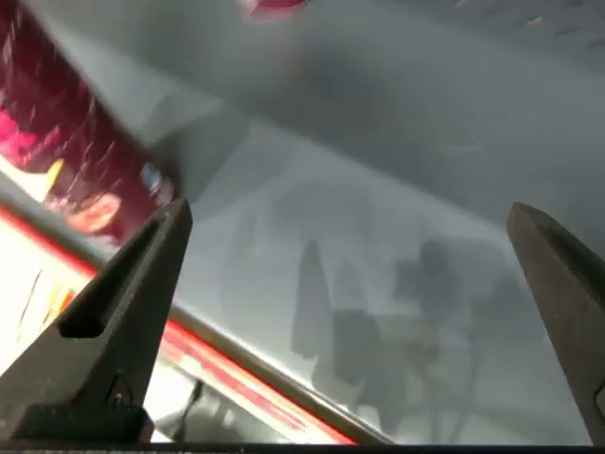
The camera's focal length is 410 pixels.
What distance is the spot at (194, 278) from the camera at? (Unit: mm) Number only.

262

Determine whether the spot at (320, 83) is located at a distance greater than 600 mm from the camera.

no

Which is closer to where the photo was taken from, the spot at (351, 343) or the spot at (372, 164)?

spot at (351, 343)

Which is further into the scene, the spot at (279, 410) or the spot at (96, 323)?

spot at (279, 410)

